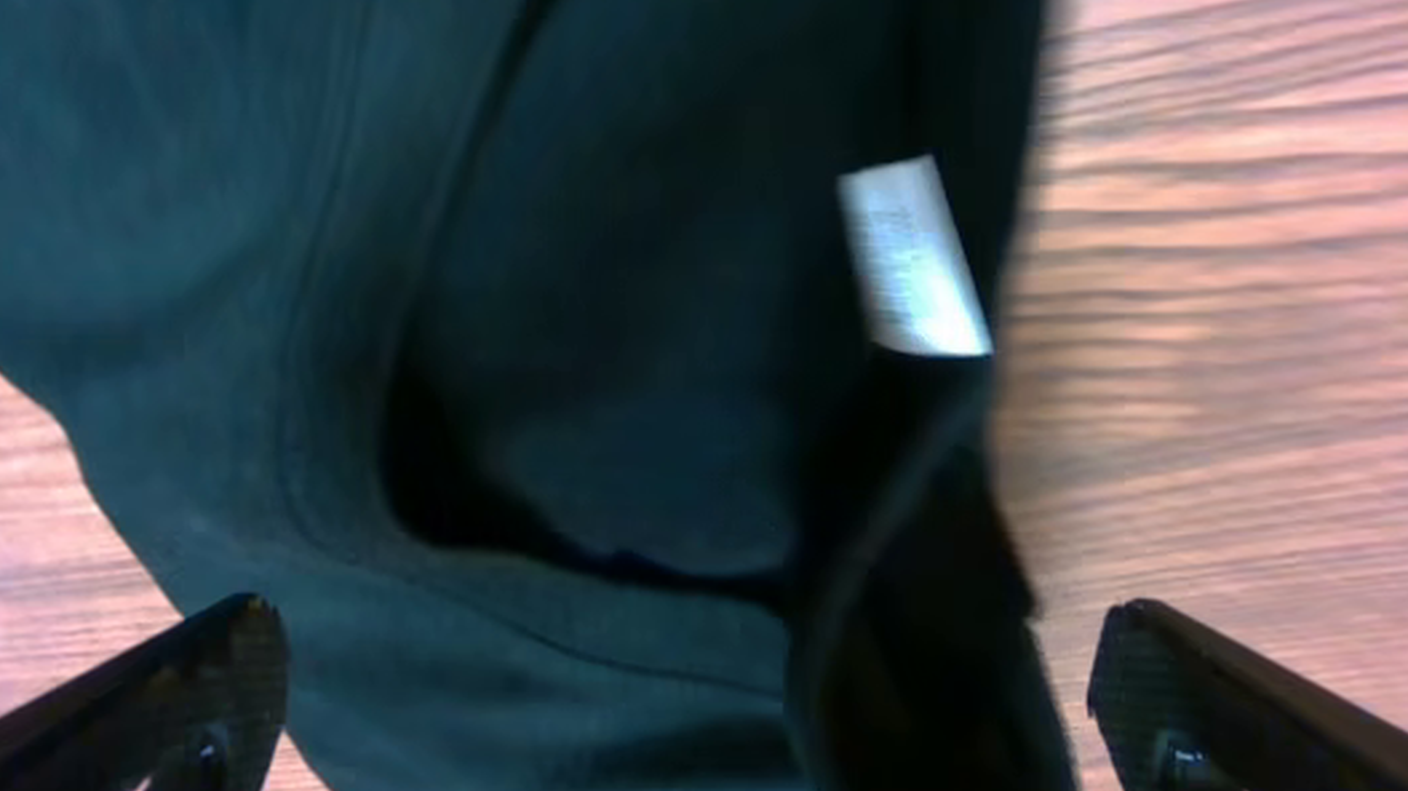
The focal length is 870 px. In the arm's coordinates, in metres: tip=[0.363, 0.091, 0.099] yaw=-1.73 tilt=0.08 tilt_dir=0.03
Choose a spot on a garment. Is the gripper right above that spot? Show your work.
Garment: pixel (367, 132)
Going straight down, the gripper lands at: (698, 328)
Offset right in the image ≈ -0.066 m
Offset up in the image ≈ 0.042 m
Image right, in the arm's axes = (cos(yaw), sin(yaw)) = (cos(-1.73), sin(-1.73)) = (-0.159, -0.987)
Image up, in the arm's axes = (-sin(yaw), cos(yaw)) = (0.987, -0.159)
Move = offset right · image right + offset up · image up = -0.066 · (-0.159, -0.987) + 0.042 · (0.987, -0.159) = (0.052, 0.058) m
New position = tip + move = (0.363, 0.091) + (0.052, 0.058) = (0.415, 0.149) m
Length of the move = √(0.052² + 0.058²) = 0.078 m
Lined up (within 0.02 m)? 0.078 ≥ 0.02, so no
